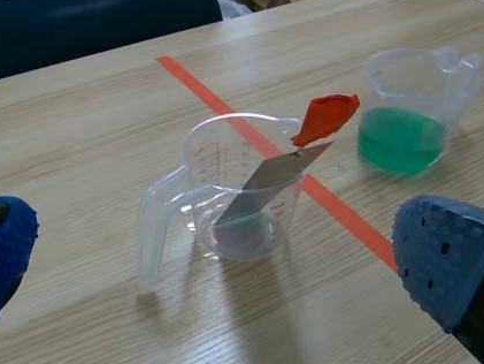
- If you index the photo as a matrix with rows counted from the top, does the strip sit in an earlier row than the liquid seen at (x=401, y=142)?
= no
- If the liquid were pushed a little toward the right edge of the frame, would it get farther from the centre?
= yes
